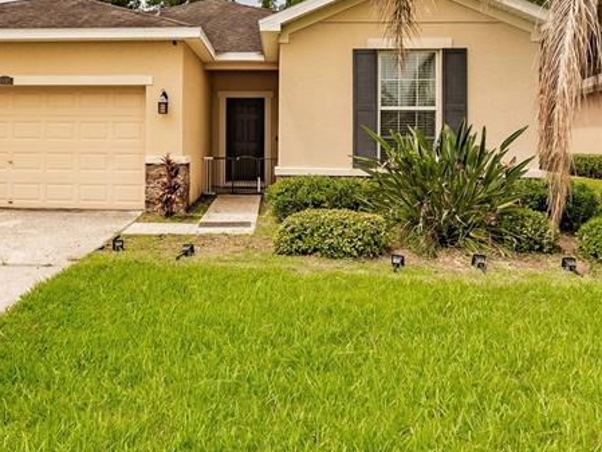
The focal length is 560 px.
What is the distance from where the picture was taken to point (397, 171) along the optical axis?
24.7ft

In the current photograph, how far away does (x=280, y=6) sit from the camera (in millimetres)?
30741

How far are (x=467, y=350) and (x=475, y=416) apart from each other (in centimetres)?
94

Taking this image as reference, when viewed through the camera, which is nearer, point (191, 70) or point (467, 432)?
point (467, 432)

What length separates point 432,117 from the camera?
406 inches

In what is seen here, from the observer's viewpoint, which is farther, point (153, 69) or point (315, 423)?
point (153, 69)

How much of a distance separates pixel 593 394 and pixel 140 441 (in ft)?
8.59

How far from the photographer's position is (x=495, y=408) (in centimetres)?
346

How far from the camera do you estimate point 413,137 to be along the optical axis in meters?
7.78

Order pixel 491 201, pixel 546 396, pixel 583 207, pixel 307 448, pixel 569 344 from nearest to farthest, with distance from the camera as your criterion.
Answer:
pixel 307 448, pixel 546 396, pixel 569 344, pixel 491 201, pixel 583 207

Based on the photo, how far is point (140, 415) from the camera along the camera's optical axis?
311 centimetres

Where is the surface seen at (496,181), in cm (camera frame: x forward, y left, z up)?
(739, -241, 62)

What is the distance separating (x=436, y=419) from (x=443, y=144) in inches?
182

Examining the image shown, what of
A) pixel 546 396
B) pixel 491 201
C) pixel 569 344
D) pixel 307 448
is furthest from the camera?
pixel 491 201

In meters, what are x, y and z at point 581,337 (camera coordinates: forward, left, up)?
(4.63, -2.04, -0.77)

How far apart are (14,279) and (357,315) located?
3.50 meters

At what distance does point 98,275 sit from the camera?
5647 millimetres

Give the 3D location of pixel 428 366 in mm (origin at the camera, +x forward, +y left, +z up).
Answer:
(3944, -790, -870)

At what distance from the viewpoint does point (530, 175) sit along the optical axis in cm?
1059

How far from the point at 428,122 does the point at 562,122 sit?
382 cm

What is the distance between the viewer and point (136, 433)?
294 centimetres

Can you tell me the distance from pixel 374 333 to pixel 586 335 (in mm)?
1573
